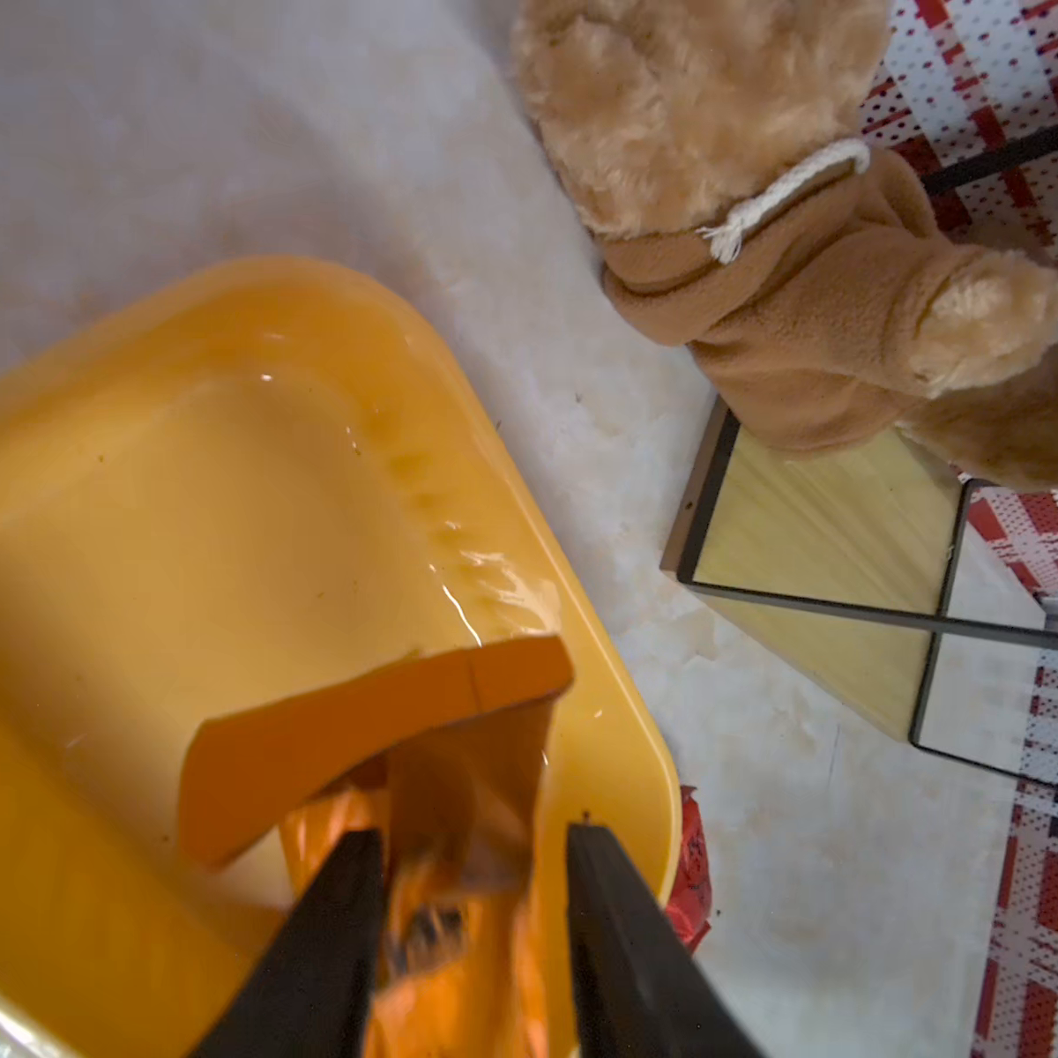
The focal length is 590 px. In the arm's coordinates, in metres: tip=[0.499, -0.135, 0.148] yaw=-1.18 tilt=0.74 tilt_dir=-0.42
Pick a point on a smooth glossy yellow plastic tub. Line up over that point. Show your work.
Smooth glossy yellow plastic tub: at (223, 509)
Going straight down, the gripper lands at: (469, 859)
Error right in the image ~ -0.013 m
Error up in the image ~ 0.056 m
Image right, in the arm's axes = (cos(yaw), sin(yaw)) = (cos(-1.18), sin(-1.18)) = (0.381, -0.925)
Image up, in the arm's axes = (-sin(yaw), cos(yaw)) = (0.925, 0.381)
Move = error right * image right + error up * image up = -0.013 * (0.381, -0.925) + 0.056 * (0.925, 0.381) = (0.047, 0.033) m
Goal = tip + move = (0.499, -0.135) + (0.047, 0.033) = (0.546, -0.102) m
Length of the move = sqrt(0.047**2 + 0.033**2) = 0.057 m
Lined up already (within 0.02 m)? 0.057 >= 0.02, so no
